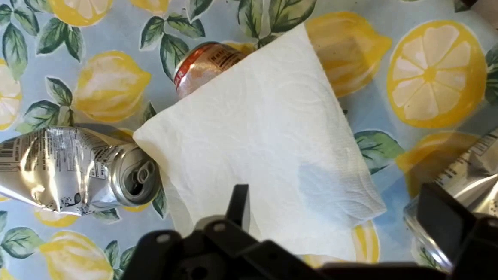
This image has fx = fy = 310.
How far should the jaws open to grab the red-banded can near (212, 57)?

2.7 cm

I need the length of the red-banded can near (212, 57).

5.2 cm

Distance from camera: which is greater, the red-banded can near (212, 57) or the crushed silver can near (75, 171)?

the crushed silver can

